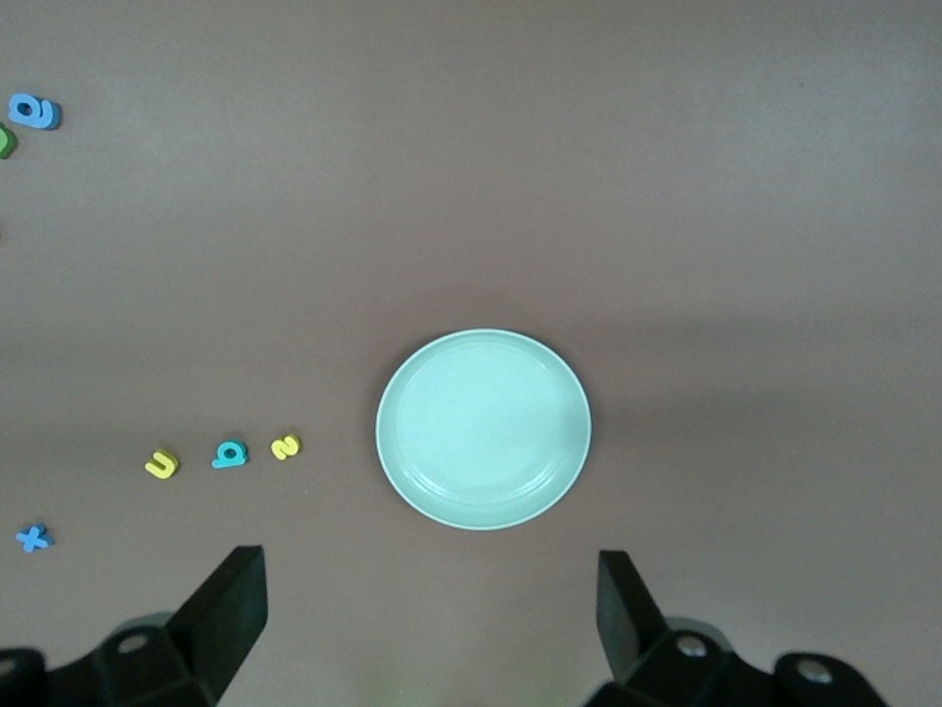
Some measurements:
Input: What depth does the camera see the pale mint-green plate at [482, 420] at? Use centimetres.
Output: 54.7
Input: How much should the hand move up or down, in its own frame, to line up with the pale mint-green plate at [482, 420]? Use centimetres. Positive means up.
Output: -4.6
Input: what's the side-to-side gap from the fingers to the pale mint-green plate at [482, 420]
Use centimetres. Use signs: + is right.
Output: +2.2
